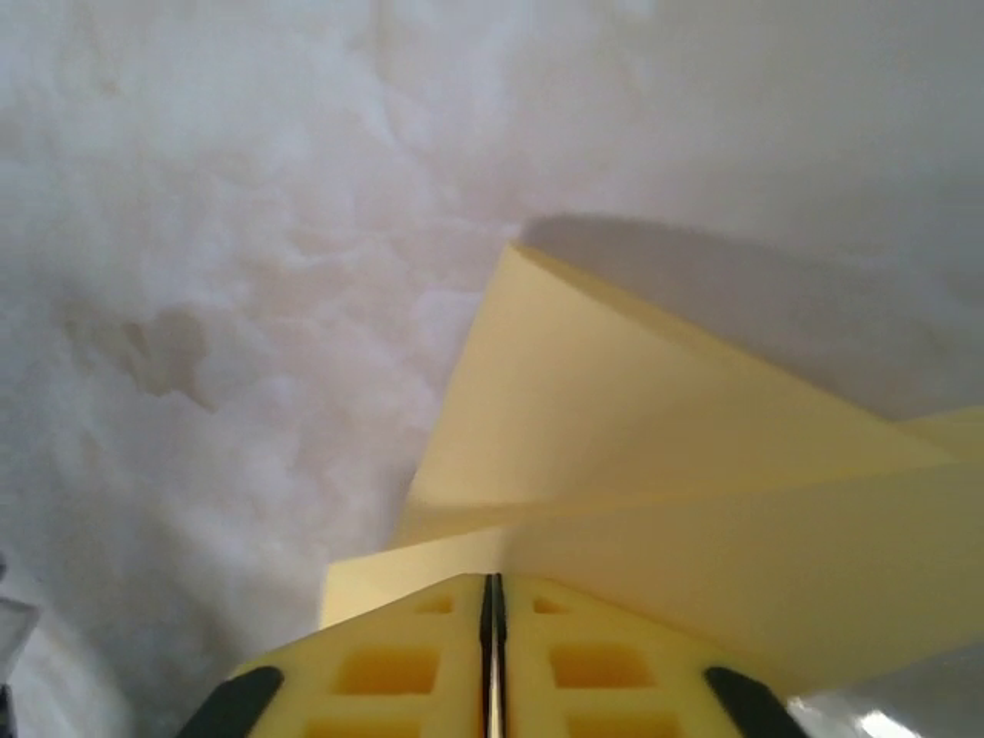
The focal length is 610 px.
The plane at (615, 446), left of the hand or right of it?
right
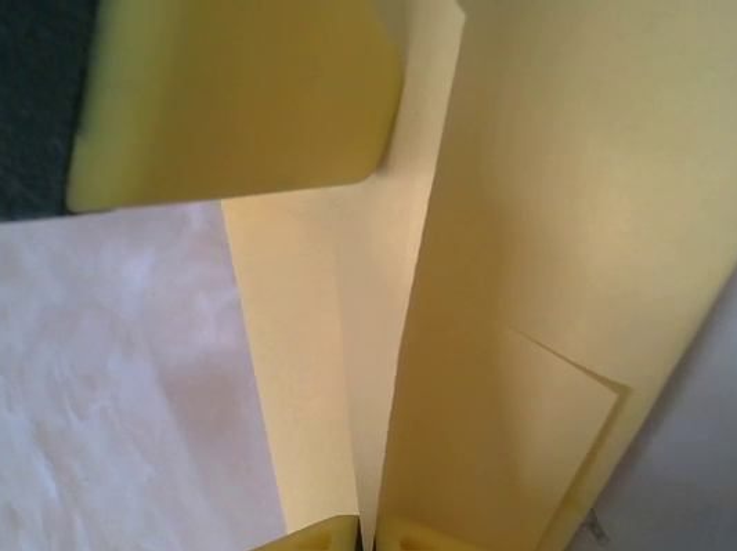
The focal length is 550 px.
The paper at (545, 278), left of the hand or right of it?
right
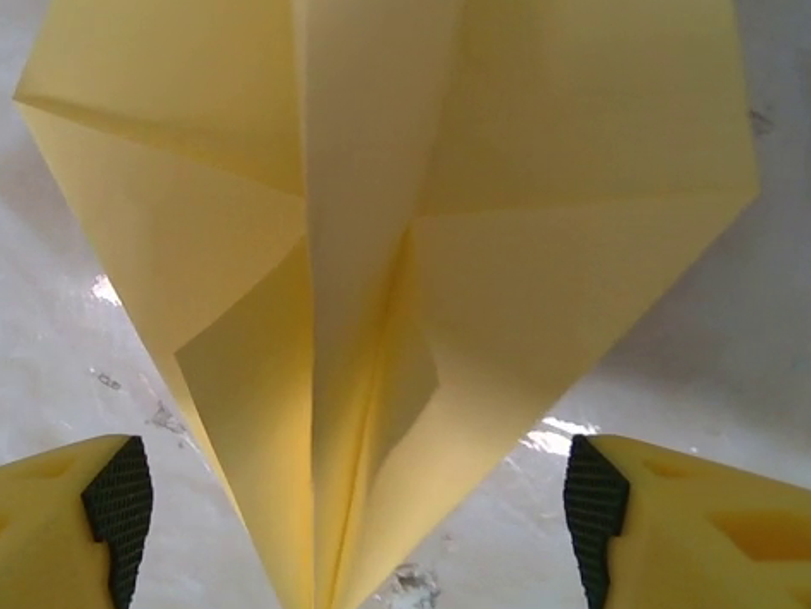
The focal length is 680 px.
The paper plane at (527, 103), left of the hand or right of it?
right
